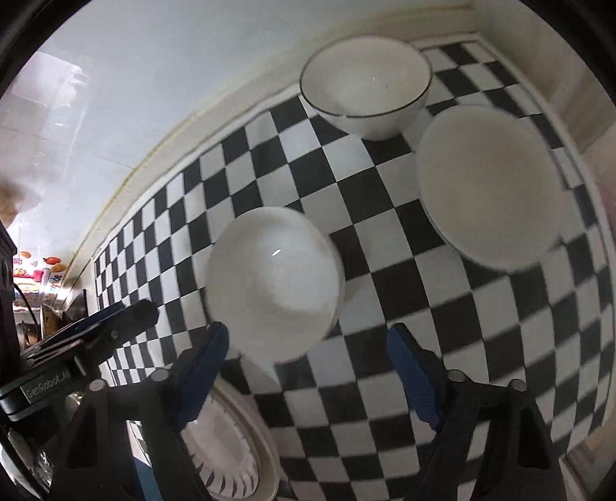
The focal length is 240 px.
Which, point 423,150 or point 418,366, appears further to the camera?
point 423,150

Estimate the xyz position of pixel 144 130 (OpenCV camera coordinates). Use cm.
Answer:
(-21.6, -16.2, 24.2)

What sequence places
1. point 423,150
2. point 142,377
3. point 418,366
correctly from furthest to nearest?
point 142,377, point 423,150, point 418,366

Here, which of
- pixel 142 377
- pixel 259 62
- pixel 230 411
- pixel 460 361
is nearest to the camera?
pixel 460 361

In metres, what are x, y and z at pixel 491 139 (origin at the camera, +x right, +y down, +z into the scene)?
(0.129, -0.079, 0.122)

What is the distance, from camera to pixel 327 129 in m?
0.228

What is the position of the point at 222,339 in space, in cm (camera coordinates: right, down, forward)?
(-3.9, 4.1, 10.2)

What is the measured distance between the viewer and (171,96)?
0.703ft

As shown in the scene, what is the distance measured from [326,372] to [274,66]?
330 mm

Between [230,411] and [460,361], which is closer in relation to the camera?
[460,361]

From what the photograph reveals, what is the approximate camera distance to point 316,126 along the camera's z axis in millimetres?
233

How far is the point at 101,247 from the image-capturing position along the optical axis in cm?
41.4

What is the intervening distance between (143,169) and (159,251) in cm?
13.0

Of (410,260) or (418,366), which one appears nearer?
(418,366)

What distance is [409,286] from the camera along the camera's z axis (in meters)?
0.185

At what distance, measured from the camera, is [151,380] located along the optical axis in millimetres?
65

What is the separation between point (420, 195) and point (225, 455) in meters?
0.342

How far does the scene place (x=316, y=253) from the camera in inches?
7.65

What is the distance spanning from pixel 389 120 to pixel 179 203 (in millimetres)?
279

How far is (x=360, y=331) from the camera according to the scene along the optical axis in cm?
19.6

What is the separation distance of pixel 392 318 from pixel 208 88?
0.317m

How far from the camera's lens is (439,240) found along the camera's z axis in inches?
7.08

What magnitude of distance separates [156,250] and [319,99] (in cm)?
29.8
